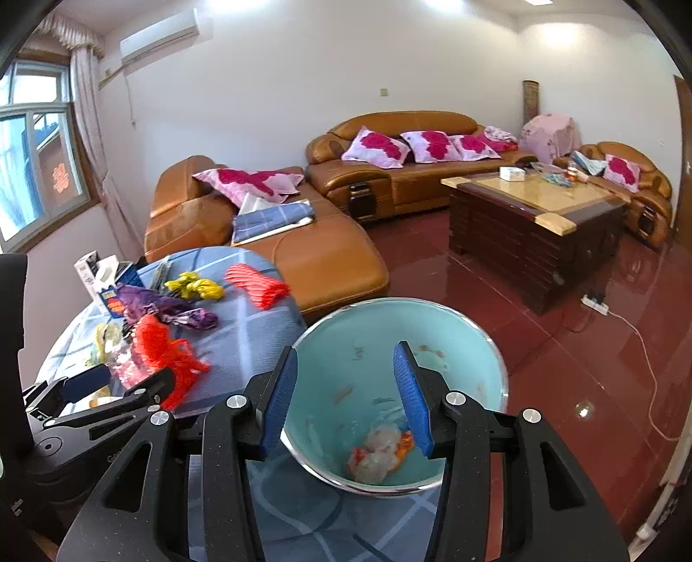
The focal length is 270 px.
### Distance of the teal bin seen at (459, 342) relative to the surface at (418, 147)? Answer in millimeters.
About 2272 mm

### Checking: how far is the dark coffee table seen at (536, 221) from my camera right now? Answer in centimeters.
About 82.3 cm

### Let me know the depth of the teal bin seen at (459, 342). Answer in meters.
About 0.284 m

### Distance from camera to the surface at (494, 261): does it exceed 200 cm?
Nope

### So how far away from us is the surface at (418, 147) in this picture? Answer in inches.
About 82.1 in

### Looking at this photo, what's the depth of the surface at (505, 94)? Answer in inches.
About 102.8 in

